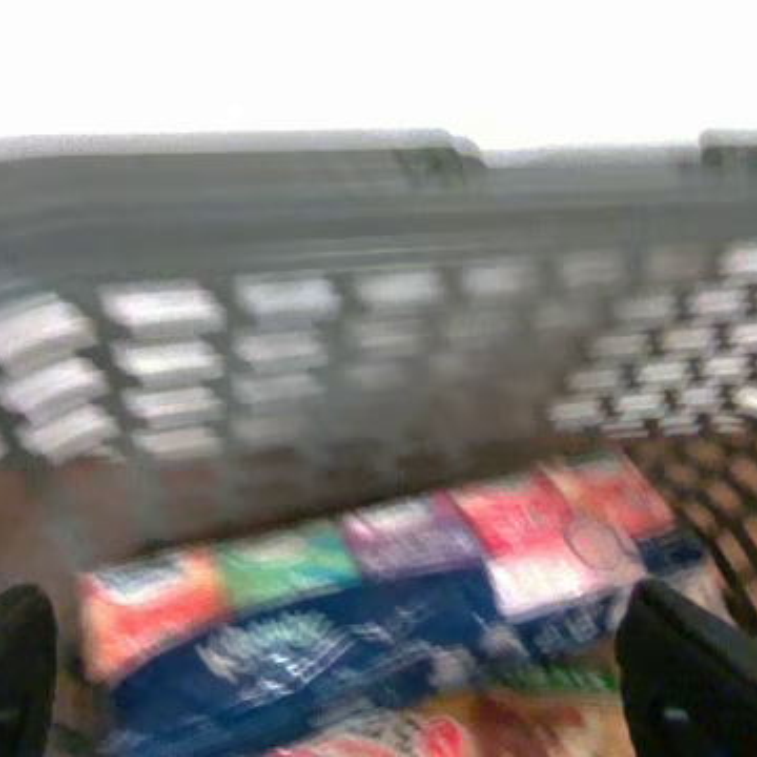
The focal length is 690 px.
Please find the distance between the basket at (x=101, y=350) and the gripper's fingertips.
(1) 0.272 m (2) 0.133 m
(2)
